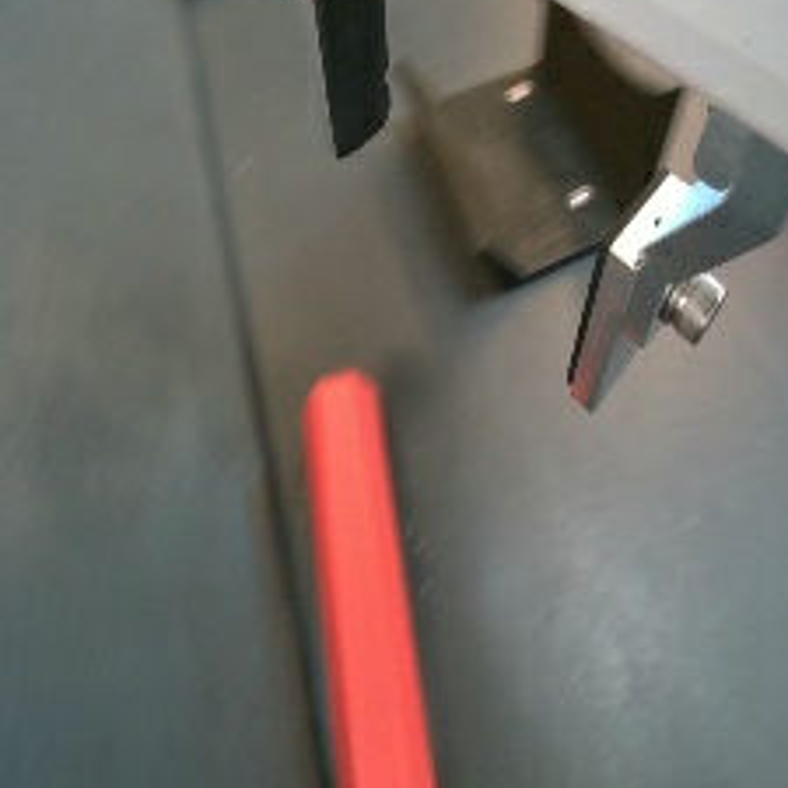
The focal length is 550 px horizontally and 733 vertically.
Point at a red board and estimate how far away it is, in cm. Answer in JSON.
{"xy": [379, 716], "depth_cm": 18.6}
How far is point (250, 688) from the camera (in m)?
0.194
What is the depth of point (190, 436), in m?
0.228
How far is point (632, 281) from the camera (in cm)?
10.8
